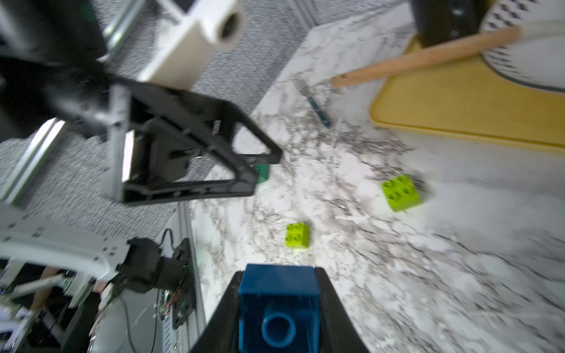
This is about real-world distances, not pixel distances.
what is distance between the spot at pixel 357,254 and the spot at pixel 369,321
Tell me briefly.
Answer: 6.5 centimeters
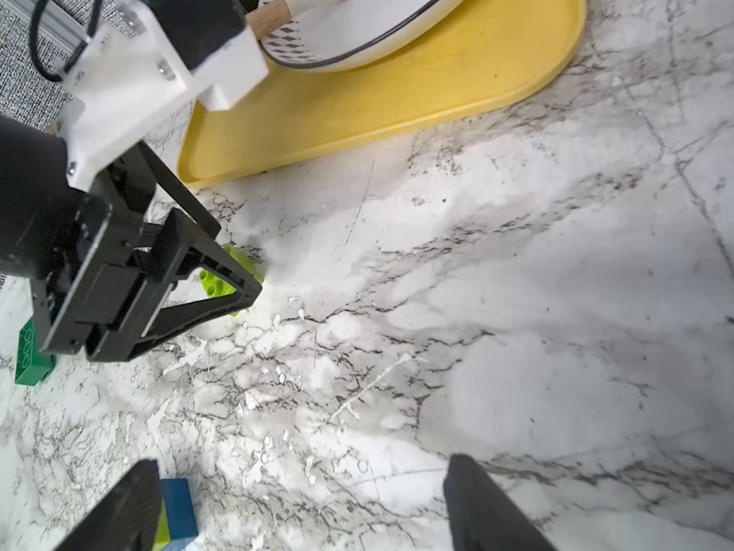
what is distance between the spot at pixel 655,173 and the spot at pixel 512,94
Tell me briefly.
Answer: 6.7 centimeters
